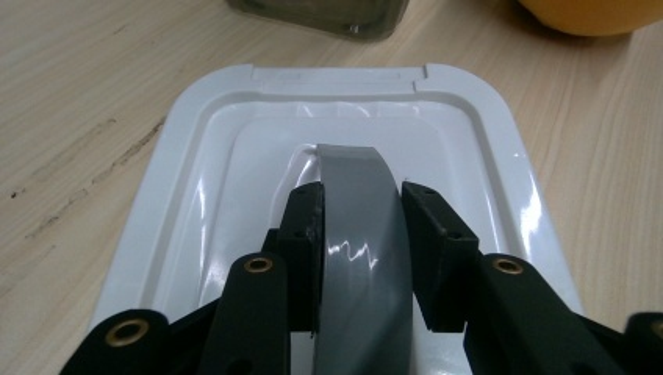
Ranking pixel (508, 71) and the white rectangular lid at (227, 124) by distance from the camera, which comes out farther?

pixel (508, 71)

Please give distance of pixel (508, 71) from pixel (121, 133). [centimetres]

23.0 centimetres

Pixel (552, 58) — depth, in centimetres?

22.5 centimetres

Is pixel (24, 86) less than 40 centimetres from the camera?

yes

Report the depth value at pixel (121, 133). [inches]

6.8 inches

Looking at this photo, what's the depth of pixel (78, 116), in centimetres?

17.7 centimetres

